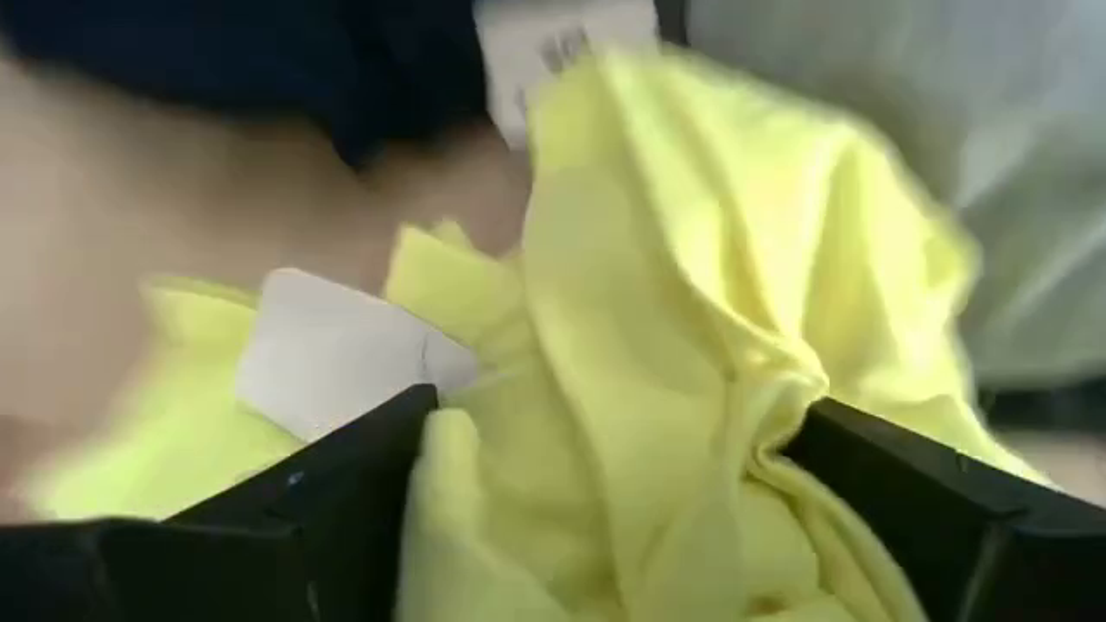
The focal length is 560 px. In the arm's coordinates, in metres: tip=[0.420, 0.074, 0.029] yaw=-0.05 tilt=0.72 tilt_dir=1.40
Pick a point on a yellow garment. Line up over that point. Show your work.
Yellow garment: at (657, 346)
Spot straight below the gripper: (623, 407)
Error right in the image ≈ 0.003 m
Error up in the image ≈ 0.007 m
Image right, in the arm's axes = (cos(yaw), sin(yaw)) = (cos(-0.05), sin(-0.05)) = (0.999, -0.050)
Image up, in the arm's axes = (-sin(yaw), cos(yaw)) = (0.050, 0.999)
Move = error right · image right + error up · image up = 0.003 · (0.999, -0.050) + 0.007 · (0.050, 0.999) = (0.003, 0.007) m
Goal = tip + move = (0.420, 0.074) + (0.003, 0.007) = (0.423, 0.081) m
Length of the move = √(0.003² + 0.007²) = 0.008 m
Lined up before moving (within 0.02 m)? 0.008 < 0.02, so yes
